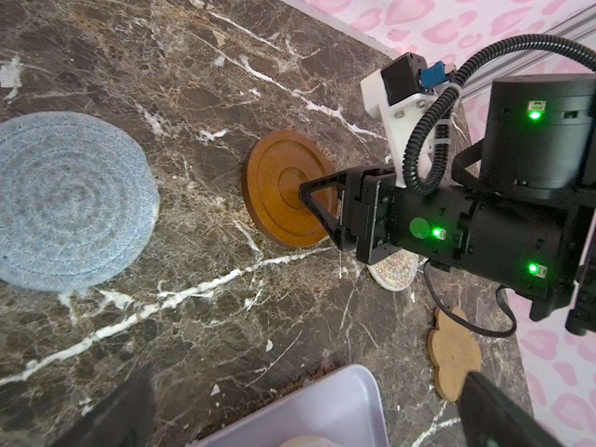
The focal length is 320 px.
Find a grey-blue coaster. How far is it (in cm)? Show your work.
Position in the image: (52, 202)
Edge pixels: (37, 290), (70, 112)
Apparent span = sqrt((70 - 37)**2 + (290 - 112)**2) = 181 px
True span ~ 10.6 cm
Distance from the camera = focal length * true span / apparent span = 320 * 10.6 / 181 = 18.7 cm
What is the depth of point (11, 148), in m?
0.19
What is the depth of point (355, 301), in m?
0.34
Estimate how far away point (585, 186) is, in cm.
16.4
